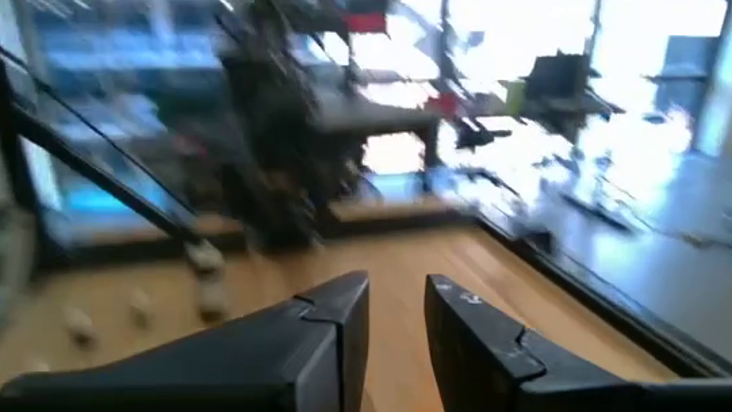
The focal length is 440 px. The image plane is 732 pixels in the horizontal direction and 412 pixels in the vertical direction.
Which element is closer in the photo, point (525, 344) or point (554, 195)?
point (525, 344)

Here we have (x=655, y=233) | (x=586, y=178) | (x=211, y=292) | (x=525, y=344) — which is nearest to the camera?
(x=525, y=344)

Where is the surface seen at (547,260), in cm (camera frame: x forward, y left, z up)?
(68.1, -28.0, -8.5)

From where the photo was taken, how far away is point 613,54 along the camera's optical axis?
3.80 m

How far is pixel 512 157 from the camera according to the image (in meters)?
3.54

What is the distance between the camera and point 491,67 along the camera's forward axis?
361.3cm

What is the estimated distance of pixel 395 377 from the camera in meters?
0.46

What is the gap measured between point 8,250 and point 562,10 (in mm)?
4002

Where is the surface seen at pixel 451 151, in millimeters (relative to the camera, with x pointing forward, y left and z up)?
(3390, -650, 417)

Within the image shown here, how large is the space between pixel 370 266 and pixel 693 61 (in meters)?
4.57

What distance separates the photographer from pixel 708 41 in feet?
12.85

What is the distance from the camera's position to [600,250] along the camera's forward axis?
2.76 m

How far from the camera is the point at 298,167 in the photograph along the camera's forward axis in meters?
0.43

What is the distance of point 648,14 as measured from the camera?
3737 mm

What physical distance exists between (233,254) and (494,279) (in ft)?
1.37

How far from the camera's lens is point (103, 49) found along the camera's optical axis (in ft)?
10.23

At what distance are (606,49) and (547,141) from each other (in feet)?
3.36

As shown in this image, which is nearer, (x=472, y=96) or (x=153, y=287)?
(x=153, y=287)

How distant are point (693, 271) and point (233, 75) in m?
2.94

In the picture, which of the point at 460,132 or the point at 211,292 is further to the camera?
the point at 460,132

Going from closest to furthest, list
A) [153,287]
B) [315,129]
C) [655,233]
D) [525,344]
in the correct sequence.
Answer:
[525,344] → [315,129] → [153,287] → [655,233]

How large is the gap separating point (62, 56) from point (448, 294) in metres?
3.82

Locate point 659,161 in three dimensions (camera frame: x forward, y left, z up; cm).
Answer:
(423.7, -281.3, 42.1)
